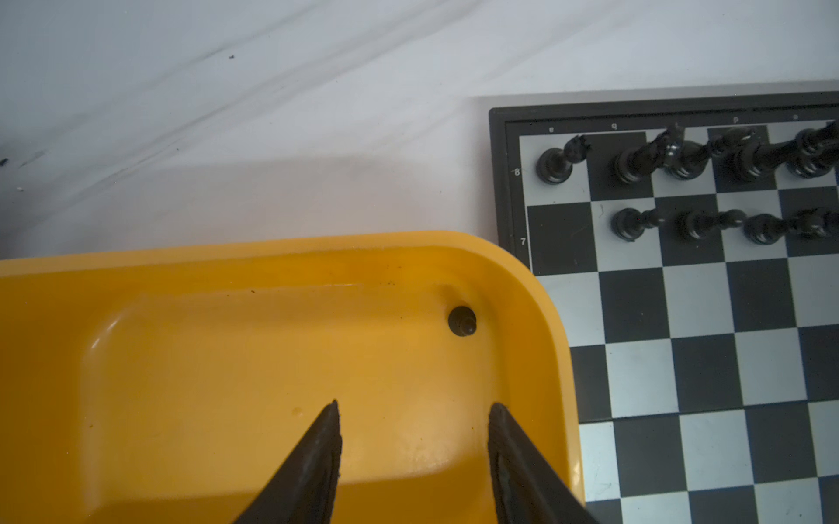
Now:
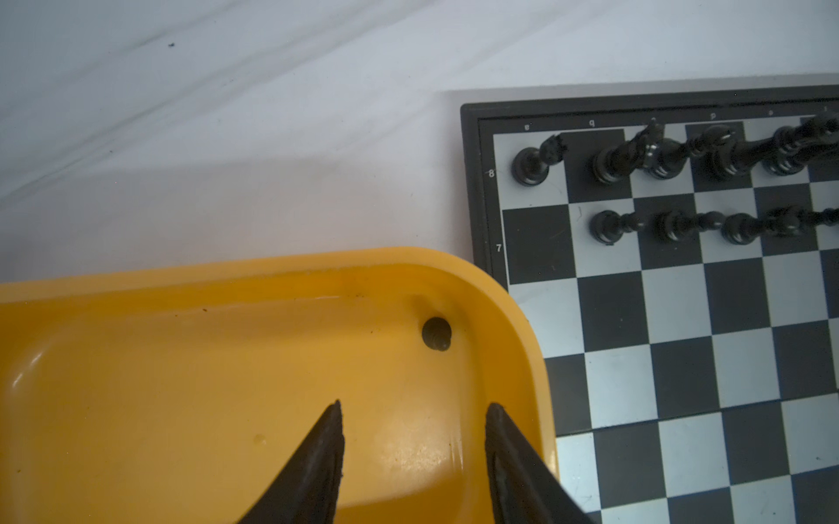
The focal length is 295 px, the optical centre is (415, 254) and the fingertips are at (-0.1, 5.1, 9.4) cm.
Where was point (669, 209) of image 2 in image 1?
[690, 208]
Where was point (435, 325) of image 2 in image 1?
[461, 312]
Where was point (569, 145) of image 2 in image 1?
[592, 144]
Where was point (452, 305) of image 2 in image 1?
[478, 295]
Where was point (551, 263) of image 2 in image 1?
[573, 257]
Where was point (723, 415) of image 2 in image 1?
[747, 413]
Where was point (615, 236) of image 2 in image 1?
[636, 233]
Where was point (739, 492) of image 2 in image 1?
[763, 491]
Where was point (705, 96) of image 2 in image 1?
[726, 101]
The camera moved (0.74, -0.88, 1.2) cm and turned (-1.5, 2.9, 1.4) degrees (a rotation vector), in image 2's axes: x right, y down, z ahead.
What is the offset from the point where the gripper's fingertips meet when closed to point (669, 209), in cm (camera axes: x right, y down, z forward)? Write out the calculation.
In image 1: (690, 208)
Lens distortion: small
With the camera's turn undone = (690, 208) rotated by (1.5, -2.9, -1.4) degrees = (663, 196)
Parallax in y = 196 - 209 = -13 px
Pixels from centre = 196 - 254 = -58 px
Depth = (focal length * move down - pixels from centre * move ahead) / parallax = (295 * (-0.88) - (-58) * 1.2) / (-13) = (-259.6 - (-69.6)) / (-13) = -190 / (-13) = 14.6 cm
Right of the camera = (x - centre x) * depth / focal length = (669 - 415) * 14.6 / 295 = 12.6 cm
Down from the camera = (y - centre y) * depth / focal length = (209 - 254) * 14.6 / 295 = -2.2 cm
From the fingertips = (right, down, depth) - fingertips = (12.6, -2.2, 14.6) - (-0.1, 5.1, 9.4) = (12.7, -7.3, 5.2) cm
Between the fingers? no
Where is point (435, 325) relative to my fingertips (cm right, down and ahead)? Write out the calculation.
In image 1: (461, 312)
Lens distortion: small
With the camera's turn undone = (461, 312) rotated by (1.5, -2.9, -1.4) degrees = (447, 303)
Parallax in y = 303 - 325 = -22 px
Pixels from centre = 303 - 254 = 49 px
Depth = (focal length * move down - pixels from centre * move ahead) / parallax = (295 * (-0.88) - 49 * 1.2) / (-22) = (-259.6 - 58.8) / (-22) = -318.4 / (-22) = 14.5 cm
Right of the camera ~ 1.0 cm
Down from the camera ~ 3.2 cm
From the fingertips = (right, down, depth) - fingertips = (1.0, 3.2, 14.5) - (-0.1, 5.1, 9.4) = (1.1, -1.9, 5.1) cm
Between the fingers? no
